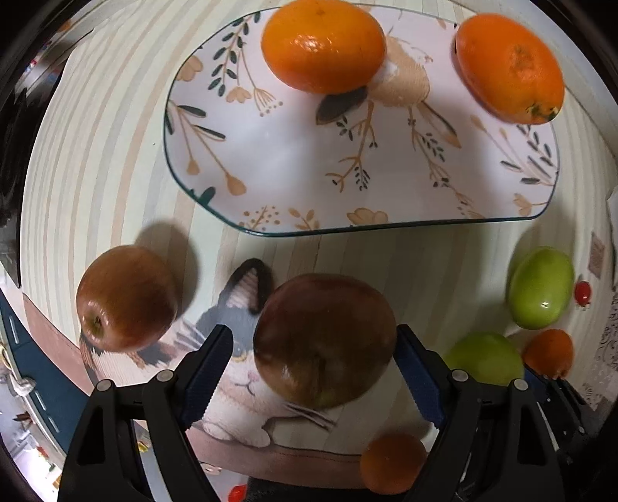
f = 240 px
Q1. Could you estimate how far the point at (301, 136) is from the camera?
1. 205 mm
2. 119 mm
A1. 2.

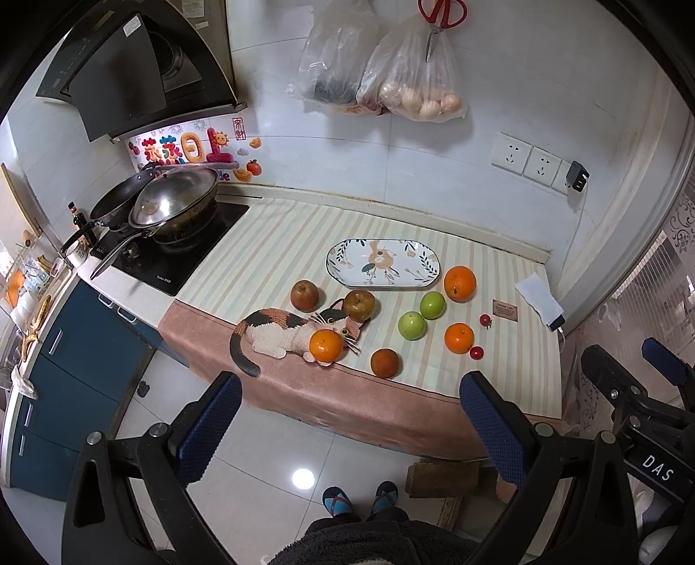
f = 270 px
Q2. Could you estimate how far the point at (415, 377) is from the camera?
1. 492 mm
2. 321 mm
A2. 1.

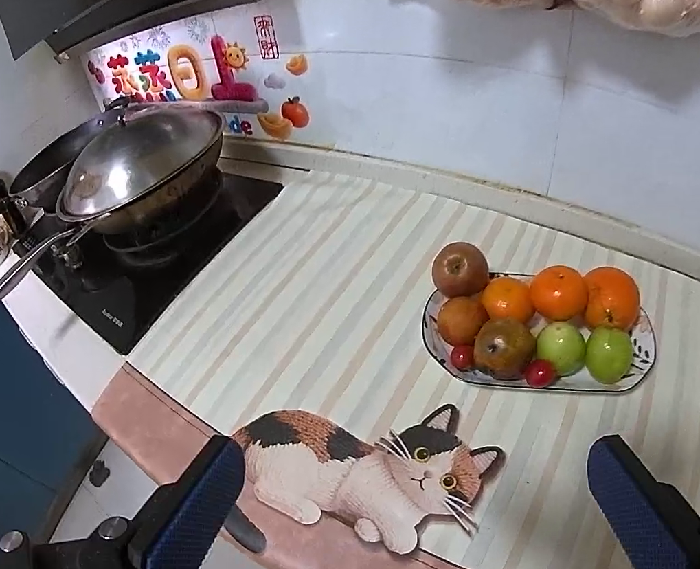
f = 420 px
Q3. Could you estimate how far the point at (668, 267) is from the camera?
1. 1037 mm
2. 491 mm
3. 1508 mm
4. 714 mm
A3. 2.

